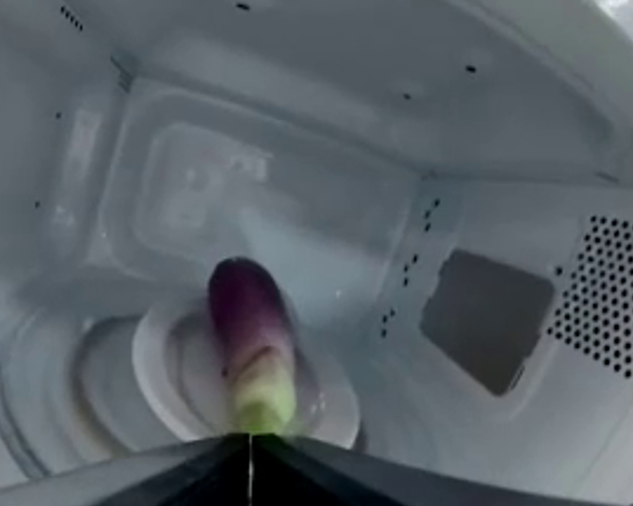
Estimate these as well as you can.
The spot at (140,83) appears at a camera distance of 25.7 cm.
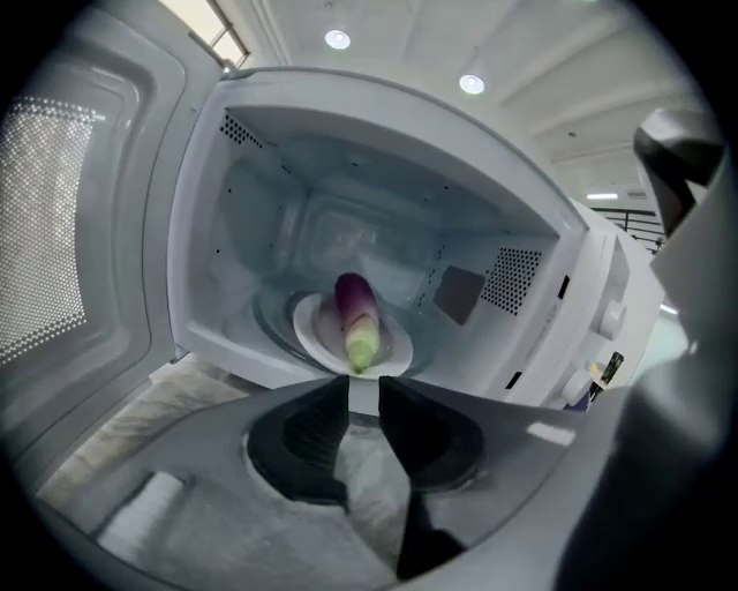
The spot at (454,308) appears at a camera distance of 22.7 cm.
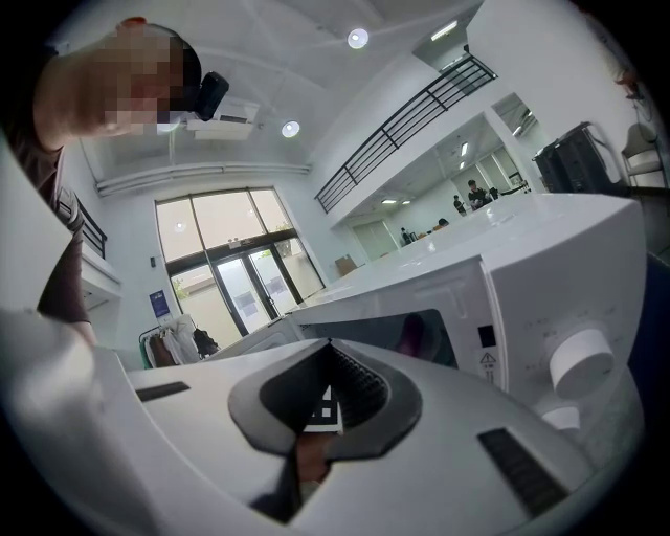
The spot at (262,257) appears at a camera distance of 389.2 cm.
